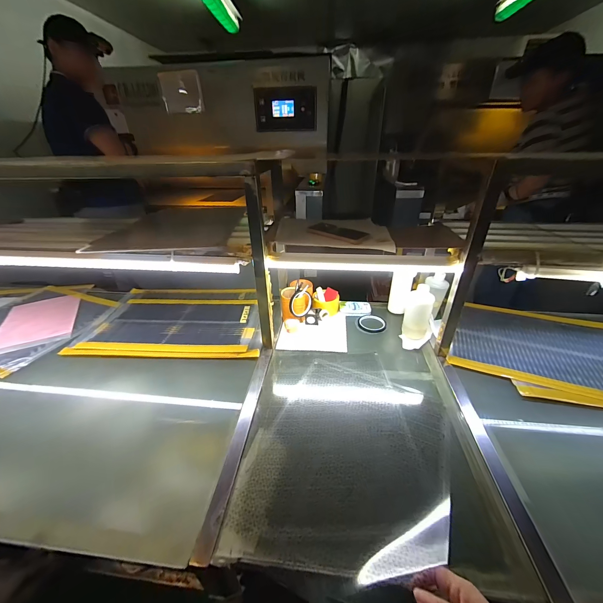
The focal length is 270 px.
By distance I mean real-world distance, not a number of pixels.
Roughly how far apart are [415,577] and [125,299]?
3.941 feet

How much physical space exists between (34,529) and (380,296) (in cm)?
155.3

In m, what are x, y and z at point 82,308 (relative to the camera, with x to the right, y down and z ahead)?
(-0.857, 0.028, 1.060)

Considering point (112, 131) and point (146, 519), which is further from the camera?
point (112, 131)

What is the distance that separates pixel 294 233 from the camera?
737mm

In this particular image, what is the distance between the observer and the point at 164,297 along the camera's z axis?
44.96 inches

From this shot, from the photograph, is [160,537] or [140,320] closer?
[160,537]

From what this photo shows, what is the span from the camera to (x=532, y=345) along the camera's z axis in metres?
0.848

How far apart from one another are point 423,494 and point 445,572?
12.5 cm

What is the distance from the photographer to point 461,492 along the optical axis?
0.485m

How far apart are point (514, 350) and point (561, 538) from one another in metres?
0.507

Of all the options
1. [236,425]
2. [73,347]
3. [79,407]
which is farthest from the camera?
[73,347]

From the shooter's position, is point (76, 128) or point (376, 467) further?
point (76, 128)

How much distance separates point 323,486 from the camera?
49.2cm

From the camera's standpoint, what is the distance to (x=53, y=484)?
542 millimetres

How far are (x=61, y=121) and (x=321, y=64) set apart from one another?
175.2 centimetres

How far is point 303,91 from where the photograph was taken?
2063 mm

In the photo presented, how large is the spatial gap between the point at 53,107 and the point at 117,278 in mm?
960

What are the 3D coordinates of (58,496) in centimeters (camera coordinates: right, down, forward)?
(-47.1, 37.8, 52.5)

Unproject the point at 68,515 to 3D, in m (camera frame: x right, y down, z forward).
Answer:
(-0.444, 0.408, 0.517)

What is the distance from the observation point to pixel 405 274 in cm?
93.6

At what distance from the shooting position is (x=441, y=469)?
0.513m

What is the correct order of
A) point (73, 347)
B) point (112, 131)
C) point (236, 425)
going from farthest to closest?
point (112, 131) → point (73, 347) → point (236, 425)
